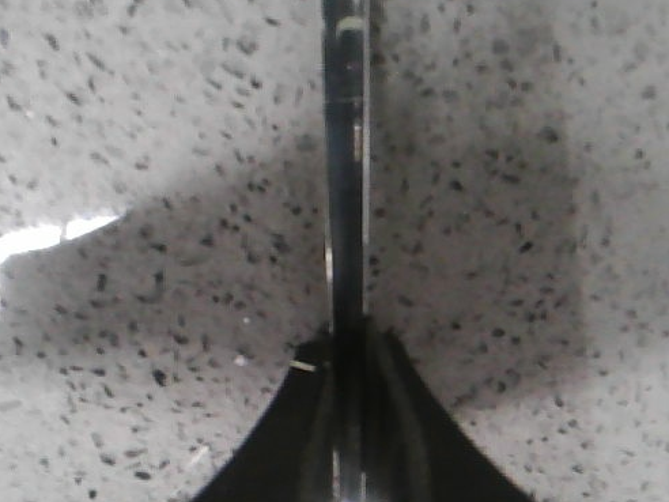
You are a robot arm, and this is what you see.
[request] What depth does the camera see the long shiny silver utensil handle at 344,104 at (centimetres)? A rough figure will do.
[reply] The depth is 11 cm.
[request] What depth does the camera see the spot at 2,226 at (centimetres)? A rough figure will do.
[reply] The depth is 11 cm.
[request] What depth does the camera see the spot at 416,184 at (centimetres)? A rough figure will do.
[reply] The depth is 12 cm.
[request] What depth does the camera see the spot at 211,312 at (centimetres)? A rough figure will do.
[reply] The depth is 12 cm.
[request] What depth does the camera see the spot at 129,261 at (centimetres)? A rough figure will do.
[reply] The depth is 12 cm.
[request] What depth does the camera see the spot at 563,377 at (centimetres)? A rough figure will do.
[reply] The depth is 13 cm.
